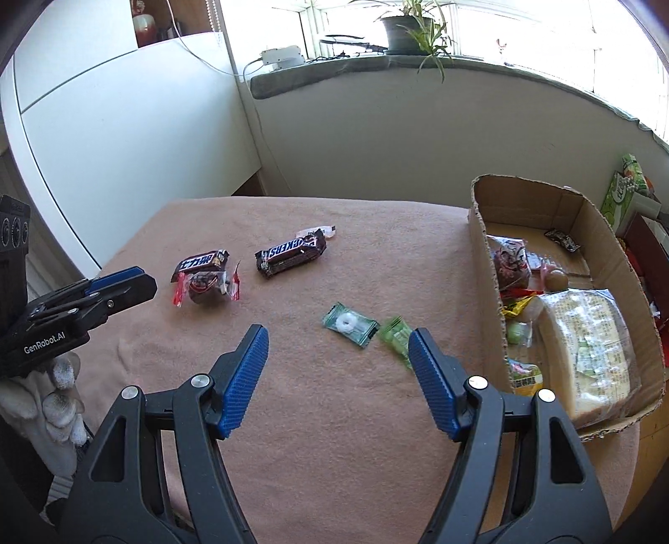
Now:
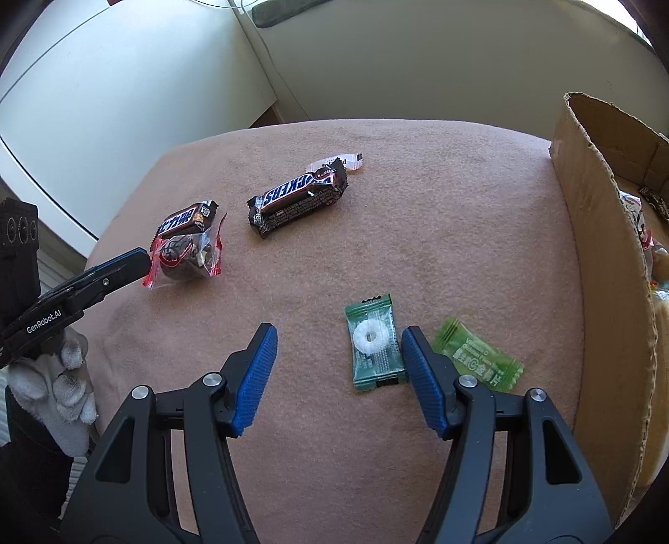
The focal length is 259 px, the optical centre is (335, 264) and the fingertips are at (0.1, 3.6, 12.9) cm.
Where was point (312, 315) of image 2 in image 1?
[303, 324]
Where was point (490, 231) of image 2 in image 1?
[415, 274]
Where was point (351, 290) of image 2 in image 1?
[327, 310]
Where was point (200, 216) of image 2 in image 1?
[217, 260]
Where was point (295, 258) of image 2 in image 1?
[291, 292]
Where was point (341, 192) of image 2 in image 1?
[322, 251]
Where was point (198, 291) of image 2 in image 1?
[217, 311]
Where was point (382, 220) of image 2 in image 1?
[347, 269]
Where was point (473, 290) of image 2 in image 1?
[402, 307]
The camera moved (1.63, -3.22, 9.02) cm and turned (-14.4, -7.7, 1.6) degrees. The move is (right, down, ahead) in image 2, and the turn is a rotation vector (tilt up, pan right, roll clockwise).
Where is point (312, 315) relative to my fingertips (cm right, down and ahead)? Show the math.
Same point in image 1: (303, 324)
Lens distortion: small
Without the rotation = (303, 324) rotated by (14.4, 7.7, -1.6) degrees = (339, 258)
Shift in y = 258 - 315 = -57 px
Pixels from centre = 258 - 264 = -6 px
Depth = (focal length * move down - pixels from centre * move ahead) / shift = (259 * (-3.22) - (-6) * 9.02) / (-57) = (-833.98 - (-54.12)) / (-57) = -779.86 / (-57) = 13.7 cm
Right of the camera = (x - centre x) * depth / focal length = (312 - 335) * 13.7 / 259 = -1.2 cm
Down from the camera = (y - centre y) * depth / focal length = (315 - 264) * 13.7 / 259 = 2.7 cm
Offset = (right, down, depth) - fingertips = (-1.2, 2.7, 13.7) - (0.1, 3.6, 12.9) = (-1.3, -0.9, 0.8) cm
Would closing now pinch that exact spot? maybe
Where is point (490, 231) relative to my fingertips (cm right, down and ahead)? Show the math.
Same point in image 1: (415, 274)
Lens distortion: too large to triangulate
Depth ≈ 13.2 cm
Right of the camera ≈ 9.2 cm
Down from the camera ≈ -1.9 cm
Offset = (right, down, depth) - fingertips = (9.2, -1.9, 13.2) - (0.1, 3.6, 12.9) = (9.1, -5.5, 0.3) cm
Would closing now pinch that exact spot? no
